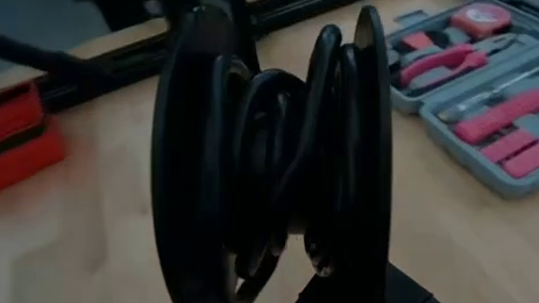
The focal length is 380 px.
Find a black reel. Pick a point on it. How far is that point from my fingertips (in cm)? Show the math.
Where the fingertips would meet: pixel (355, 263), depth ≈ 10.9 cm
Black reel: pixel (272, 162), depth ≈ 8.8 cm
Forward = object depth − fingertip depth = 8.8 − 10.9 = -2.1 cm
Right of the fingertips ≈ -2.1 cm
Down from the fingertips ≈ -2.7 cm
Distance = √(forward² + right² + down²) = √((-2.1)² + (-2.1)² + (-2.7)²) = 4.0 cm
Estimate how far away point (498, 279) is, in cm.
26.6
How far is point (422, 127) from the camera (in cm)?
37.4
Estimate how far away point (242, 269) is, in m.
0.093
